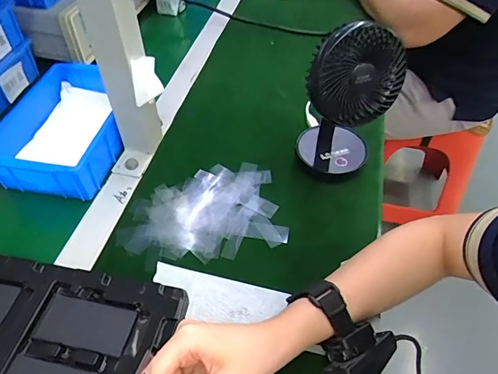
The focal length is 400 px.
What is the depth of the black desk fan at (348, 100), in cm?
46.6
